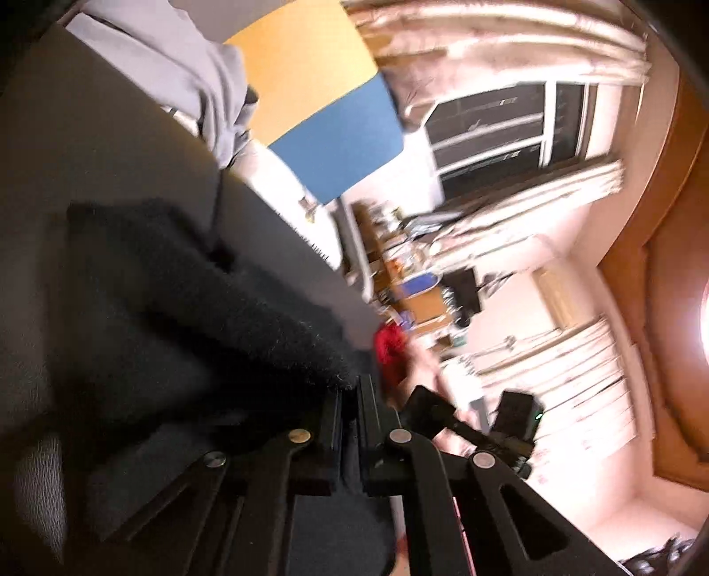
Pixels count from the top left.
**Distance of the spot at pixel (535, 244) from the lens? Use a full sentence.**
The spot at pixel (535, 244) sits 217 cm from the camera.

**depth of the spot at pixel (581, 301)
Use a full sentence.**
The z-distance from the camera to the spot at pixel (581, 301) is 249 cm.

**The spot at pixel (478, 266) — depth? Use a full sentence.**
Looking through the camera, the spot at pixel (478, 266) is about 230 cm away.

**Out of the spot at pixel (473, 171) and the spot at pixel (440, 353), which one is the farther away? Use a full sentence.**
Depth comparison of the spot at pixel (473, 171) and the spot at pixel (440, 353): the farther is the spot at pixel (440, 353).

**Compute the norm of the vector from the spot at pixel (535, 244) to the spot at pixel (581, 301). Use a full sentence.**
From the spot at pixel (535, 244) to the spot at pixel (581, 301) it is 124 cm.

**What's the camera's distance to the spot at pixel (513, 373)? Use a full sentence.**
Relative to the camera, the spot at pixel (513, 373) sits at a depth of 266 cm.

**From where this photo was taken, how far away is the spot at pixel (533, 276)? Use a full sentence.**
The distance between the camera and the spot at pixel (533, 276) comes out to 287 cm.

